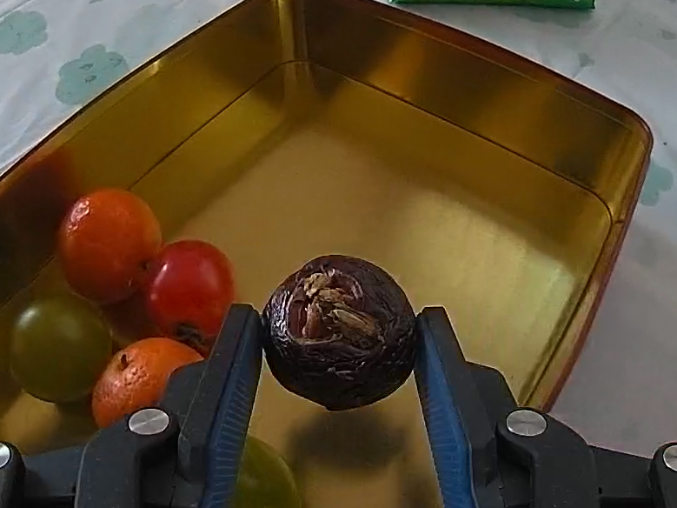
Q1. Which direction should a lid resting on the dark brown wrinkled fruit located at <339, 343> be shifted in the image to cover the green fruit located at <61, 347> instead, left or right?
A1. Left.

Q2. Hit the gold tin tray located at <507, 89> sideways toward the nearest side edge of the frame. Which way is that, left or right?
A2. Right.

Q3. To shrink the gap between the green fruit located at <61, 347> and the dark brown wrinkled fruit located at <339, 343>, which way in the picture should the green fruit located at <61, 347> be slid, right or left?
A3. Right.

